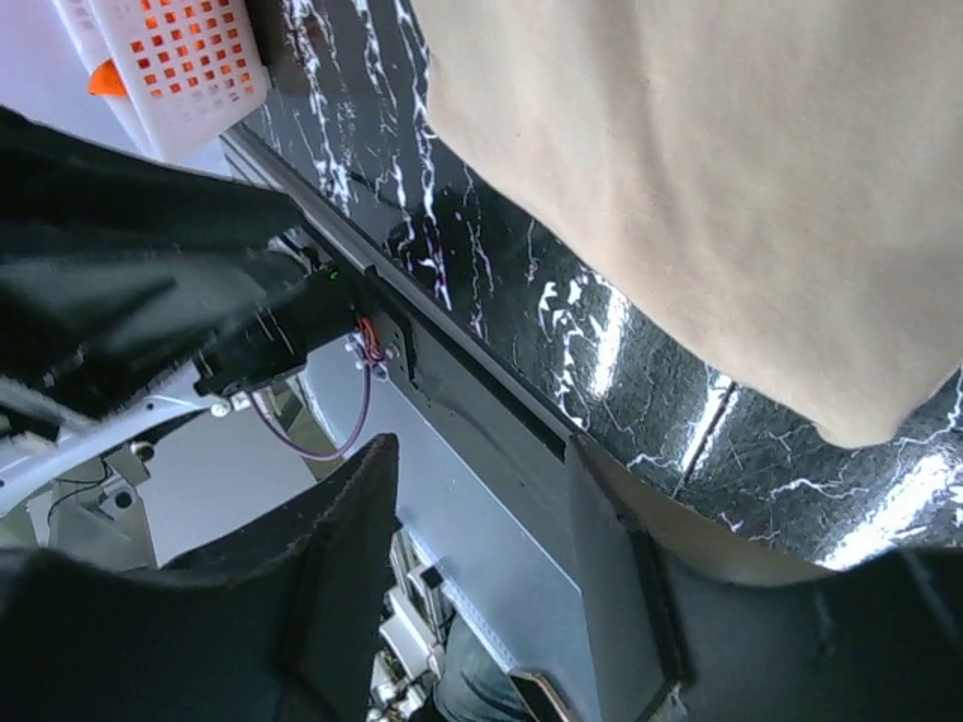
fingertips to the tan cloth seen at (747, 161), forward component along the gripper's axis only?
=> 2.3 in
Do we move right or left to line up with the basket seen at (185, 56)?
=> Left
Is the tan cloth on the left or right of the gripper as seen in the photo?
=> Right
